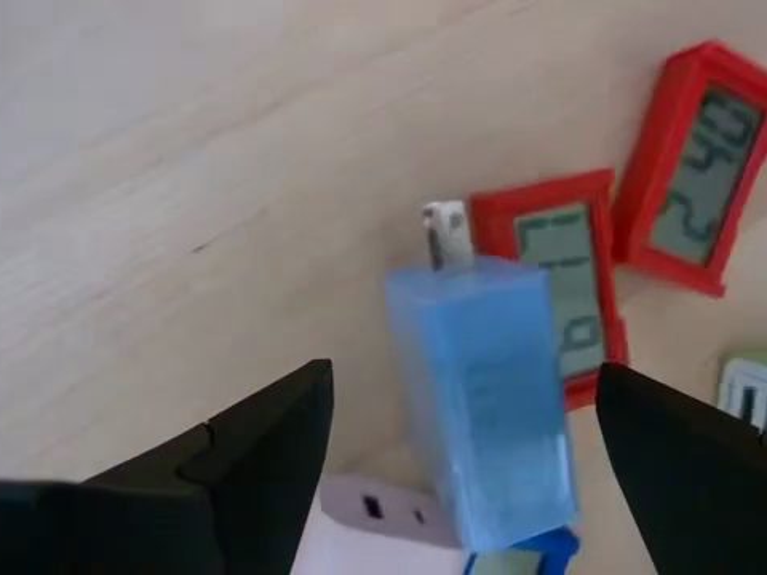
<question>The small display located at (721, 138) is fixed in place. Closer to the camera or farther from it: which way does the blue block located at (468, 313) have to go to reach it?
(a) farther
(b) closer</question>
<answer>(a) farther</answer>
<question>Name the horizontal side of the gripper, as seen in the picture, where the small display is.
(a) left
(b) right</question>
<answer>(b) right</answer>
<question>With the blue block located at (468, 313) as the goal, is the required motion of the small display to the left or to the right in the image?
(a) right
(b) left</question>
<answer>(b) left</answer>
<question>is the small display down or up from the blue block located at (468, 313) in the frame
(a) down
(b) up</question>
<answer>(b) up</answer>
